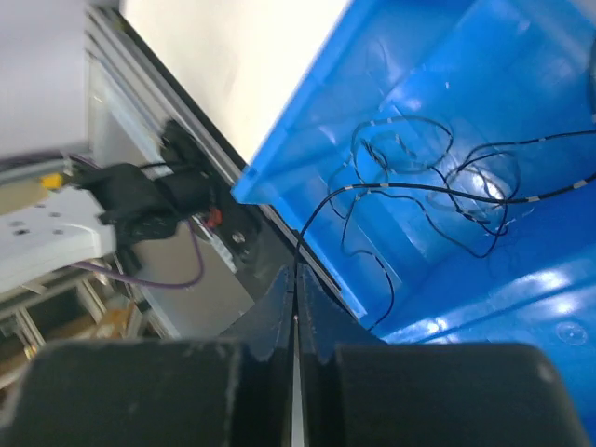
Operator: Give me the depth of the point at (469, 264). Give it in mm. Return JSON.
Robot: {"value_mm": 229}
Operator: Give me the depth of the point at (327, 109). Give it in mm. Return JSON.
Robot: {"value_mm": 219}
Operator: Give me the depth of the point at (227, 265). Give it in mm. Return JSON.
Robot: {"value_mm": 532}
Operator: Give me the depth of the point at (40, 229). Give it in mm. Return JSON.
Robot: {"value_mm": 322}
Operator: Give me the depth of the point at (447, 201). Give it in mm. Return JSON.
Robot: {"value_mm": 276}
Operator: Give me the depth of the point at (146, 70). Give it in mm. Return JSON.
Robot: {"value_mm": 489}
